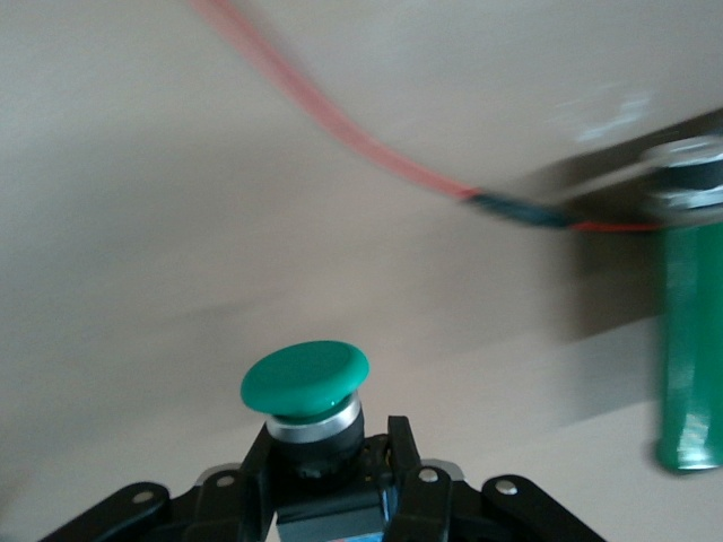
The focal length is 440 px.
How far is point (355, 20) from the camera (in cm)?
18.3
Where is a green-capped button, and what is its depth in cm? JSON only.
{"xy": [305, 378], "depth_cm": 13.5}
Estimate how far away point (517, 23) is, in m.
0.192
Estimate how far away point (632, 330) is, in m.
0.275
